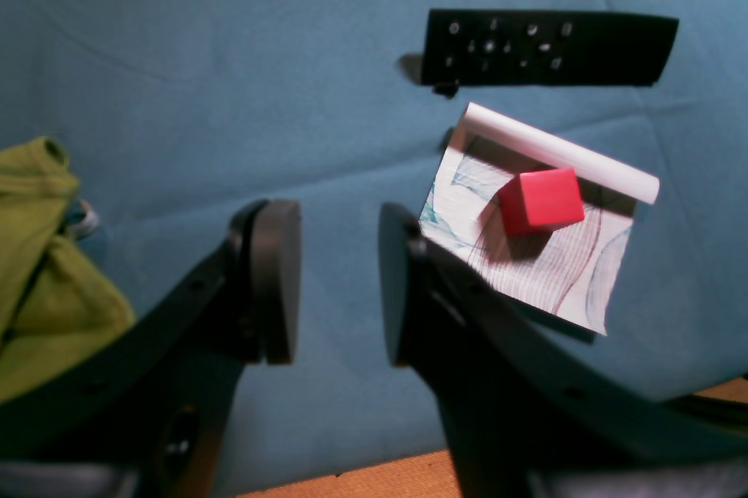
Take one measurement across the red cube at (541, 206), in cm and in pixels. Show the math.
Real span ~ 3.3 cm
Opposite edges: (536, 172), (545, 231)
Span in the image = sqrt((545 - 536)**2 + (231 - 172)**2) = 60 px
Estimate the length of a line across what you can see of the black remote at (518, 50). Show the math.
Real span ~ 15.2 cm
Opposite edges: (425, 49), (669, 52)
Span in the image = sqrt((669 - 425)**2 + (52 - 49)**2) = 244 px
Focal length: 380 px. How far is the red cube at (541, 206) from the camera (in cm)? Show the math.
Depth = focal length * real span / span in the image = 380 * 3.3 / 60 = 20.9 cm
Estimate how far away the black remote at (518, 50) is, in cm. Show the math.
Depth = focal length * real span / span in the image = 380 * 15.2 / 244 = 23.7 cm
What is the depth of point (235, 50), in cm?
25.0
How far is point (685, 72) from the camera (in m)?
0.25
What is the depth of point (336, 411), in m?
0.21
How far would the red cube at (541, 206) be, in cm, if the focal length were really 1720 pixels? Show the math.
Depth = focal length * real span / span in the image = 1720 * 3.3 / 60 = 94.6 cm
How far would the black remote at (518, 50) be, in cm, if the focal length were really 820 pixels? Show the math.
Depth = focal length * real span / span in the image = 820 * 15.2 / 244 = 51.1 cm
